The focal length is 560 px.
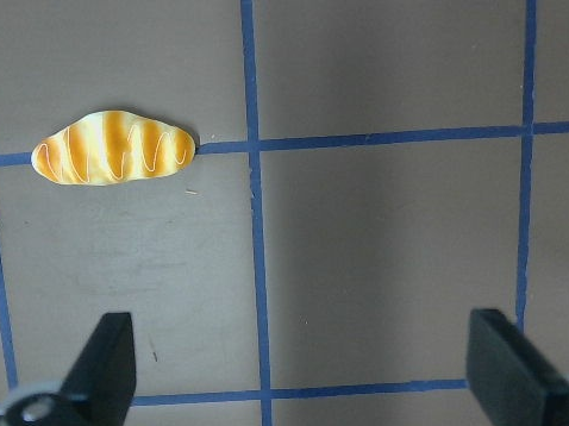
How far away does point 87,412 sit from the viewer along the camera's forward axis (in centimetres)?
10.8

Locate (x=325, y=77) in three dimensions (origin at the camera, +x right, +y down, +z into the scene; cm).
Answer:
(3.5, -11.5, 47.2)

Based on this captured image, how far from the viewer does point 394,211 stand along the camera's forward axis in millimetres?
501

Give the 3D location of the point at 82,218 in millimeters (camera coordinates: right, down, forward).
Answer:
(-180, 5, 492)

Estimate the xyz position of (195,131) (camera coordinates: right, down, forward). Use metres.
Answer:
(-0.077, -0.071, 0.478)

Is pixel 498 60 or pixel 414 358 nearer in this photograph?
pixel 498 60

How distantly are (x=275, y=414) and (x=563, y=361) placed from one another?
27.6 cm

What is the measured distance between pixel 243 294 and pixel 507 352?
0.401 meters

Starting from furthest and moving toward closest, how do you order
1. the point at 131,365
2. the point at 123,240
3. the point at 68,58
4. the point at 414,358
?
the point at 414,358, the point at 123,240, the point at 68,58, the point at 131,365

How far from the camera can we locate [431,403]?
54.6cm

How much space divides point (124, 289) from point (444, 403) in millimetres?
322

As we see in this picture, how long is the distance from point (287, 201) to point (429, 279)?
0.148m

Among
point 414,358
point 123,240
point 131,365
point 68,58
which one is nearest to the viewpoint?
point 131,365

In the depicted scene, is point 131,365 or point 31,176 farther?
point 31,176

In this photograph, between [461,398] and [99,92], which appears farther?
[461,398]

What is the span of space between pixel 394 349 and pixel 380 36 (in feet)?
0.933

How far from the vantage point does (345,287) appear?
0.516m

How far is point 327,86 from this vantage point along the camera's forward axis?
47.4 cm

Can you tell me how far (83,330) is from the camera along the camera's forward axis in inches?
20.31

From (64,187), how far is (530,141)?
1.344ft

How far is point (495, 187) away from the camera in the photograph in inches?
19.66

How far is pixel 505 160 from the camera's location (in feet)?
1.620

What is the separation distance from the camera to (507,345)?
126 millimetres
